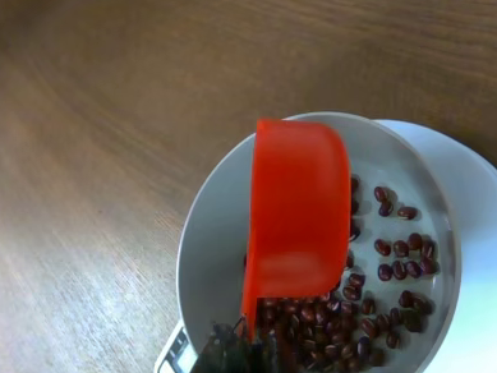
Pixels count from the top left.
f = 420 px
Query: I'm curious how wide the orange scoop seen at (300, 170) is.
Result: Maybe 2.6 centimetres.
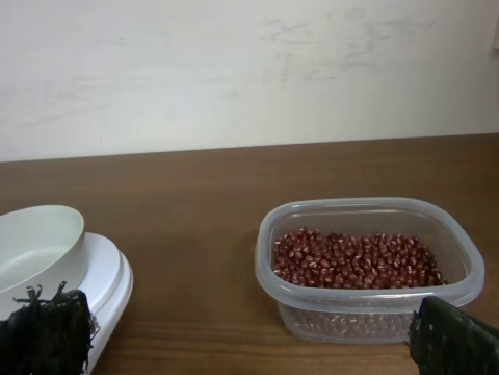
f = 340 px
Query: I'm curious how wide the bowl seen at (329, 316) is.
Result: Maybe 15.7 centimetres.
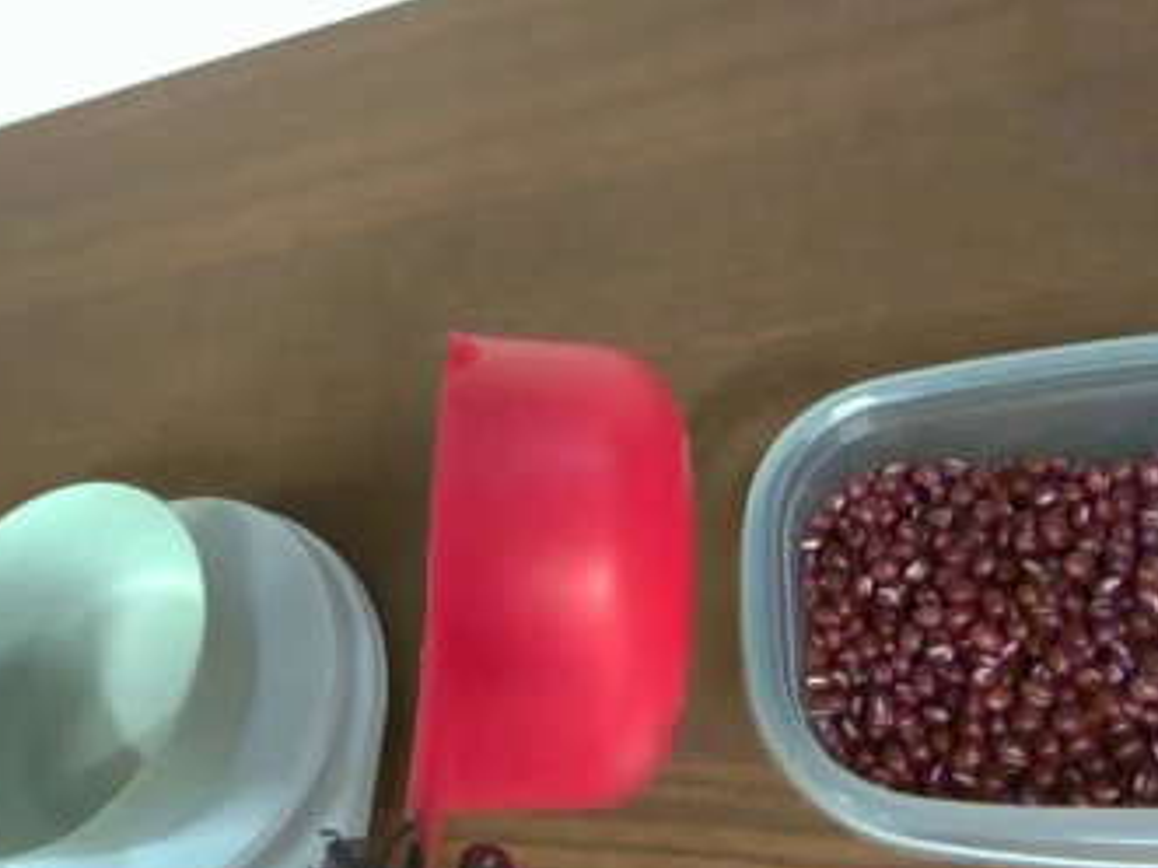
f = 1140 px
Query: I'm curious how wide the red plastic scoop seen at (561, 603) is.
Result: Maybe 2.4 centimetres.
